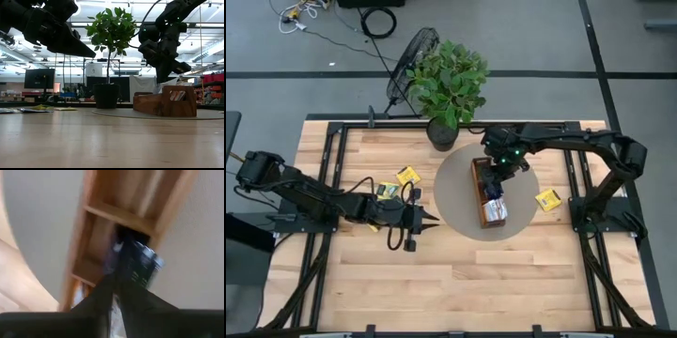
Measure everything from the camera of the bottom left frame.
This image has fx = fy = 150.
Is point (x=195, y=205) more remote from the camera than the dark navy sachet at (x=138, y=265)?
yes
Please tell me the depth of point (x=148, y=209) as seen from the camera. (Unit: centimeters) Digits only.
16.2
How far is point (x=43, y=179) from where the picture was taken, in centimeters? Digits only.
18.7
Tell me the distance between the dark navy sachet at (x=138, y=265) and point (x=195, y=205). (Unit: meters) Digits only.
0.091
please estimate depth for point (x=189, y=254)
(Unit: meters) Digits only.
0.176
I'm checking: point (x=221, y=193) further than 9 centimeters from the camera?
yes
